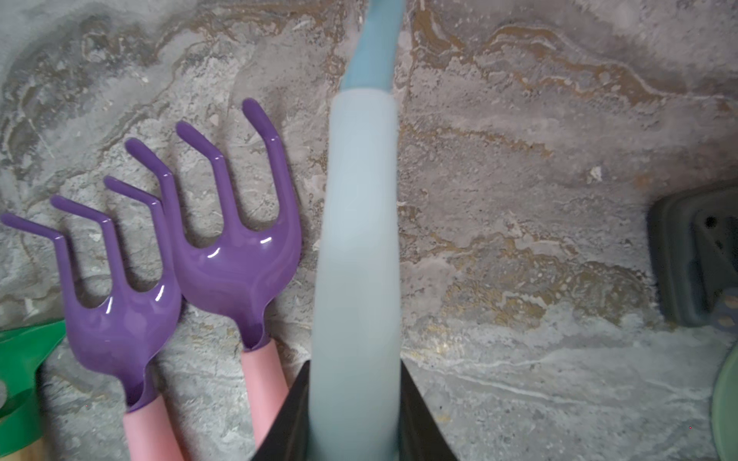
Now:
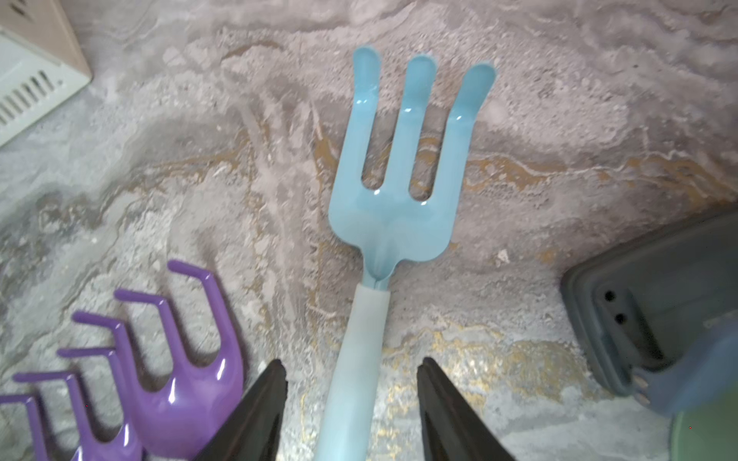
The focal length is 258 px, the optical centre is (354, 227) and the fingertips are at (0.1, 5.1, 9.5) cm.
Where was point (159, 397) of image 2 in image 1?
[203, 251]
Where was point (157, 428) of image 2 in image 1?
[199, 281]
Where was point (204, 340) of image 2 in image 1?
[258, 207]
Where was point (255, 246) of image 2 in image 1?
[329, 117]
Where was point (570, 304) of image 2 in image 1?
[657, 231]
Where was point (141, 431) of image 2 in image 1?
[182, 281]
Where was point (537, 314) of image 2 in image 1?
[617, 237]
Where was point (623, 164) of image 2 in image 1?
out of view
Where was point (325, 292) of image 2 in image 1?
[398, 179]
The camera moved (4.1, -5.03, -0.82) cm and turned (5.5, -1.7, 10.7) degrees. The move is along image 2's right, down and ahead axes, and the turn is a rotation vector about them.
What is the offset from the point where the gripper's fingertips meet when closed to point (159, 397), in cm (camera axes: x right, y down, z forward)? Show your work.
Same point in image 1: (203, 251)
Lens distortion: small, but non-square pixels can throw off triangulation
Estimated depth ≈ 14.8 cm
Right of the camera ≈ -11.2 cm
Down from the camera ≈ 9.1 cm
From the fingertips = (right, down, depth) − fingertips = (-11.2, 9.1, 14.8) − (0.1, 5.1, 9.5) = (-11.3, 4.0, 5.3) cm
If I closed now, would that point be between the fingertips? no
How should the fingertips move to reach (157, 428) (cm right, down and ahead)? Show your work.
Same point in image 1: (199, 281)
Lens distortion: small, but non-square pixels can throw off triangulation
Estimated depth ≈ 14.5 cm
Right of the camera ≈ -11.1 cm
Down from the camera ≈ 10.6 cm
From the fingertips = (right, down, depth) − fingertips = (-11.1, 10.6, 14.5) − (0.1, 5.1, 9.5) = (-11.2, 5.5, 5.0) cm
If I closed now, would that point be between the fingertips? no
